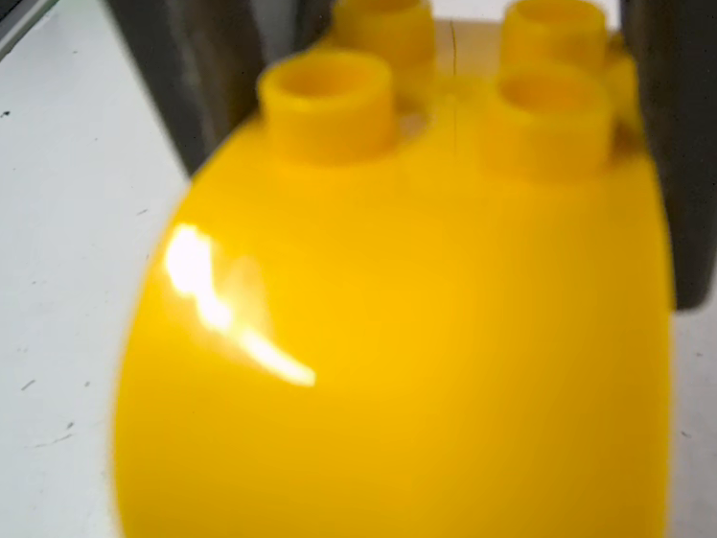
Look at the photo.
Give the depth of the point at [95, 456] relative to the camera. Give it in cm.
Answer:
About 15.6 cm from the camera.
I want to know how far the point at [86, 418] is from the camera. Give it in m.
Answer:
Its depth is about 0.163 m.
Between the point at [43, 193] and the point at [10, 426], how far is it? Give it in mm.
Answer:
Best guess: 80 mm.
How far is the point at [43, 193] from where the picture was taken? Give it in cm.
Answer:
21.9 cm from the camera.
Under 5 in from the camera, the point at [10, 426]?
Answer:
No
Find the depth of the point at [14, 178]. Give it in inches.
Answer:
It's about 8.9 in away.
